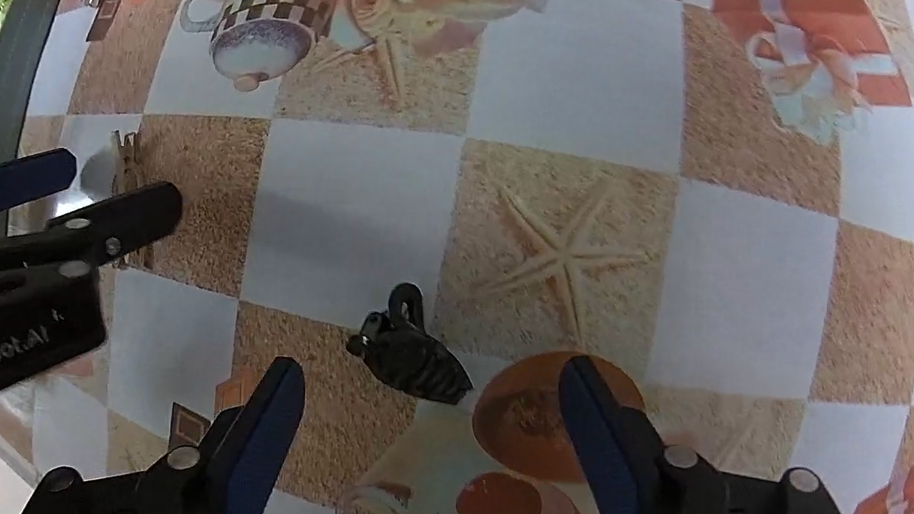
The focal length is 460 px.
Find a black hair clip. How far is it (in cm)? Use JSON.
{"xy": [394, 343], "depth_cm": 11.9}
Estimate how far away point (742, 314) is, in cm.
11.9
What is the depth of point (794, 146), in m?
0.117
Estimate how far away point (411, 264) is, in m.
0.138
